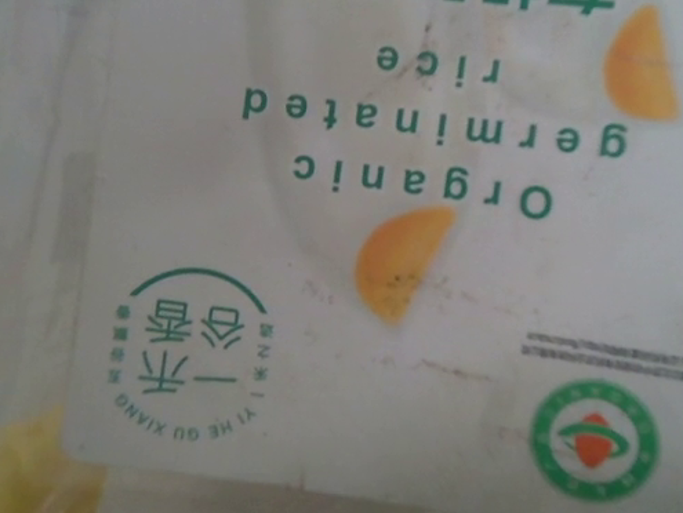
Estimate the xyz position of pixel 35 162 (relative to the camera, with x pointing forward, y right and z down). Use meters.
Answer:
(0.106, -0.061, -0.019)

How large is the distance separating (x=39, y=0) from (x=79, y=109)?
0.024 meters

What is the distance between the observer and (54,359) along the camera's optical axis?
0.107 meters

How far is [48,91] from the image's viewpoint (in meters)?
0.106

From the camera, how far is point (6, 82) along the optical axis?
106 mm

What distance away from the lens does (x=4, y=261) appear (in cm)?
10.7

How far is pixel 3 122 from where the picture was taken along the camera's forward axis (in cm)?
10.6

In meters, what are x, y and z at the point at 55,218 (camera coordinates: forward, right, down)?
(0.106, -0.056, -0.008)

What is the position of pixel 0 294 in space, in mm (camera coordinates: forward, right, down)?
(107, -68, 8)

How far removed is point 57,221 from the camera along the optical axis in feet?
0.349

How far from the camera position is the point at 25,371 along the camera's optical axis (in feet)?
0.353

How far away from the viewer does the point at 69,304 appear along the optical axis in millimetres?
106

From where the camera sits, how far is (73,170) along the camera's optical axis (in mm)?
106
